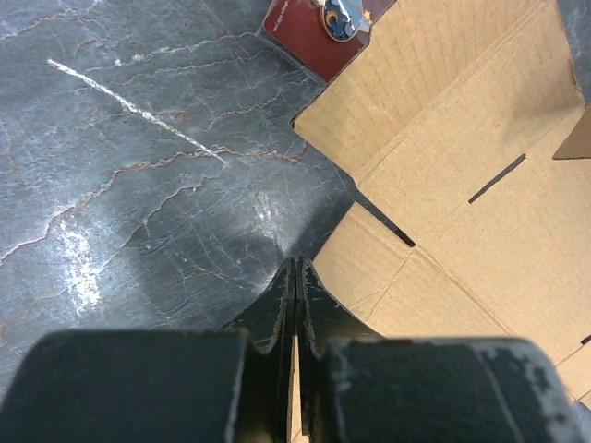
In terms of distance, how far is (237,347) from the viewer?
0.034 metres

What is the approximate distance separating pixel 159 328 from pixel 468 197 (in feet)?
0.482

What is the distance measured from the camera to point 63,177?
0.126m

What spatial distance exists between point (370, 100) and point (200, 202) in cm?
7.7

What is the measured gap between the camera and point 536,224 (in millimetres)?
189

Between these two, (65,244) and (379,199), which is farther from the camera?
(379,199)

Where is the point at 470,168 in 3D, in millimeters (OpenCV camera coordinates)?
(73, -23, 156)

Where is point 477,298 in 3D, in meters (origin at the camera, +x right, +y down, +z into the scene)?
(0.099, 0.043, 0.201)

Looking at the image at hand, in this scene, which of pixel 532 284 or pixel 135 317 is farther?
pixel 532 284

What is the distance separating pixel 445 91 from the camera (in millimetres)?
127

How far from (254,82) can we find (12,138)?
0.287 ft

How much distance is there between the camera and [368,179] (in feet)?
0.470

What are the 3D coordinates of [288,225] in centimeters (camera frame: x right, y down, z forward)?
(-0.6, 0.1, 16.3)

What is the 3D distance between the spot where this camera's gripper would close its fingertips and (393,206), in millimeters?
51

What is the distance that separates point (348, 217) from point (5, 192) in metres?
0.128

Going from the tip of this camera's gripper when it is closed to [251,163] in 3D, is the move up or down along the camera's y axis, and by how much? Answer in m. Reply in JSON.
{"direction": "up", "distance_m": 0.044}

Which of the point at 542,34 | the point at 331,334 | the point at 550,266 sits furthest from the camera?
the point at 550,266

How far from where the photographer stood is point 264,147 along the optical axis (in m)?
0.154

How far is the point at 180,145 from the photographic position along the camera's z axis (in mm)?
140

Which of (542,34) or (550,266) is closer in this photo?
(542,34)

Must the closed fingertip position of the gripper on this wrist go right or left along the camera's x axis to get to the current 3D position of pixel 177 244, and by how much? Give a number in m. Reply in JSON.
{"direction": "left", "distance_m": 0.047}

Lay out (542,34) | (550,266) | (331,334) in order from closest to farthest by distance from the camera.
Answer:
(331,334) < (542,34) < (550,266)

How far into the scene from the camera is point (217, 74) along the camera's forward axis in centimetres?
14.2

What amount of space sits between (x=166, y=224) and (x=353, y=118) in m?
0.082

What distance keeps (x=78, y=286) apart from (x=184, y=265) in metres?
0.038

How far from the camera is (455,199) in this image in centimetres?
16.5

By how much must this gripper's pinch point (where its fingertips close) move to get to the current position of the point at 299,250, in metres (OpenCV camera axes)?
(0.002, -0.007, 0.017)
